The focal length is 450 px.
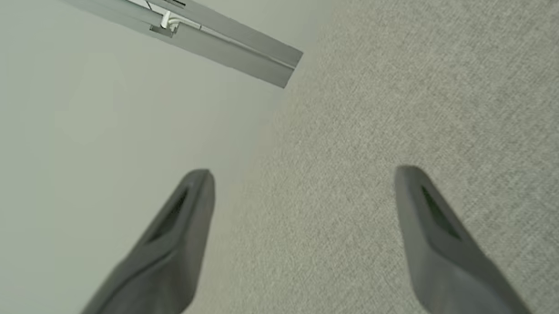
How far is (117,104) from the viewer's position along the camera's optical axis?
2.560 ft

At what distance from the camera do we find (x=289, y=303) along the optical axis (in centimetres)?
29.0

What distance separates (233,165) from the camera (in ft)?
2.88

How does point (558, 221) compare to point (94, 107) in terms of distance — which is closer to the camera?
point (558, 221)

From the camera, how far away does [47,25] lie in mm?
692

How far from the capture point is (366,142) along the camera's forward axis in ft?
0.87

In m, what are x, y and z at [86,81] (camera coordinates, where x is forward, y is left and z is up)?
(0.751, 0.323, 0.127)

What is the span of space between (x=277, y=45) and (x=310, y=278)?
21.43 inches

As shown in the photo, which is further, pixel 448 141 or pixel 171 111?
pixel 171 111

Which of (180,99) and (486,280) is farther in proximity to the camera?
(180,99)

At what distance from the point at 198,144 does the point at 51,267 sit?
1.475ft

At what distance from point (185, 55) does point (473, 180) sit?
633 mm

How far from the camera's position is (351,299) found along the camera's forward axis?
0.23 metres

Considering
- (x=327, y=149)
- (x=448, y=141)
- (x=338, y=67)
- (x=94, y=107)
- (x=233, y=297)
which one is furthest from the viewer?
(x=94, y=107)

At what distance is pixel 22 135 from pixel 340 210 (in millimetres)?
720

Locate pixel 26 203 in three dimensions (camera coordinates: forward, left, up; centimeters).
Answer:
(87.5, 48.9, -9.0)

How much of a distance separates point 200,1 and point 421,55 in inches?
20.88

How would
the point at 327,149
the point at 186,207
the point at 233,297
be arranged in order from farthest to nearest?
the point at 233,297 → the point at 327,149 → the point at 186,207

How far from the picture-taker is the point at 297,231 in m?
0.31

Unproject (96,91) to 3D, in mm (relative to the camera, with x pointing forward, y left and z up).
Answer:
(762, 310, 111)

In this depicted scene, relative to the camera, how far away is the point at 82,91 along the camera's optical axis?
760 millimetres

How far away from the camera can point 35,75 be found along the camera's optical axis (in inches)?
28.96

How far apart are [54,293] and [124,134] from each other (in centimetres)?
46.7
